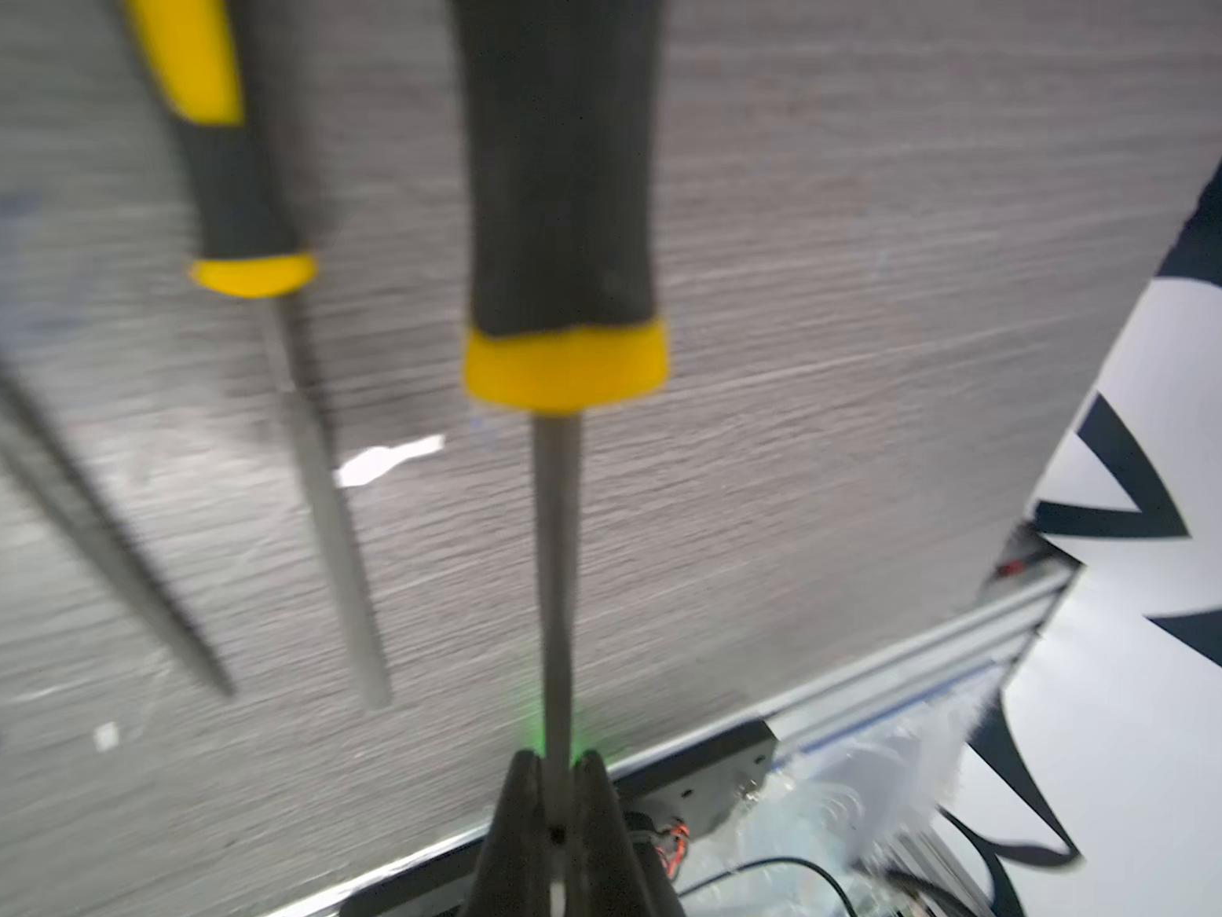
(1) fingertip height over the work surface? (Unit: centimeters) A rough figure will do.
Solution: 6
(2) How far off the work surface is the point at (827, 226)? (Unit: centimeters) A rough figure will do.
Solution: 0
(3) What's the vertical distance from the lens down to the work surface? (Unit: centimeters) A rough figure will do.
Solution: 11
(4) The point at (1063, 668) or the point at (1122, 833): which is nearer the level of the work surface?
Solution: point at (1063, 668)
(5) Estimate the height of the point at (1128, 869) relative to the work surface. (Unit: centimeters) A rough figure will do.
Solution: 9
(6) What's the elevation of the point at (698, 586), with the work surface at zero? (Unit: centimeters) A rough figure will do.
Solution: 0
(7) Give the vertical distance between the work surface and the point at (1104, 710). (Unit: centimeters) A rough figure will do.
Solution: 4
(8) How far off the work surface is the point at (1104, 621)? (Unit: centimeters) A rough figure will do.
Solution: 2
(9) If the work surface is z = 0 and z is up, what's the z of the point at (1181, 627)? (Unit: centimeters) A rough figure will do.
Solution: 4
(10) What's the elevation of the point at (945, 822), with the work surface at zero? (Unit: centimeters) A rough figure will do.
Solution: 2
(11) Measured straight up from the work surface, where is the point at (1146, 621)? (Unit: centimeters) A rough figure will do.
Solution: 3
